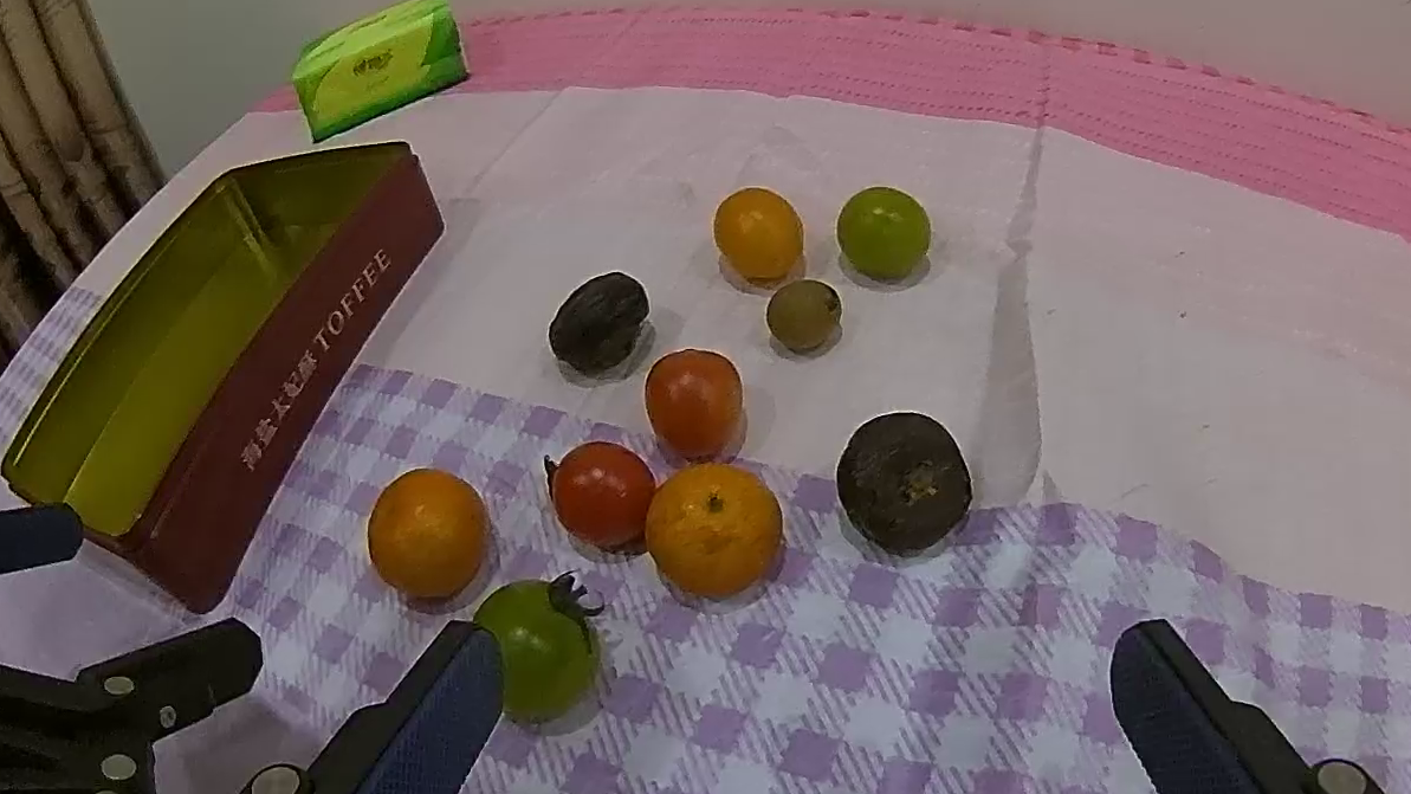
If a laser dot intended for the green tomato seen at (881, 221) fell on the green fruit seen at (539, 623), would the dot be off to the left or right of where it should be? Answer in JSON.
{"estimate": "left"}
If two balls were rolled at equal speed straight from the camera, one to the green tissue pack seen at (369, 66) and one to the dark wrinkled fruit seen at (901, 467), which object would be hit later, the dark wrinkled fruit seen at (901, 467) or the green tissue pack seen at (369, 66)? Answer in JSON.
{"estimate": "the green tissue pack"}
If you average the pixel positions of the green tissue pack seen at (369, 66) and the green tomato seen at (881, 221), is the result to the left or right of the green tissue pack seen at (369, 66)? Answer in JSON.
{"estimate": "right"}
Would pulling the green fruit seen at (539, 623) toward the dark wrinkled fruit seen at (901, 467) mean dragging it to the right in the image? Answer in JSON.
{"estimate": "yes"}
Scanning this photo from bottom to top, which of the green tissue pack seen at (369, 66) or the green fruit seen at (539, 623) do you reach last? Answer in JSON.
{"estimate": "the green tissue pack"}
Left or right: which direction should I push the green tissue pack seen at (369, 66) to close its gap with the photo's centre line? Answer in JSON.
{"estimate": "right"}
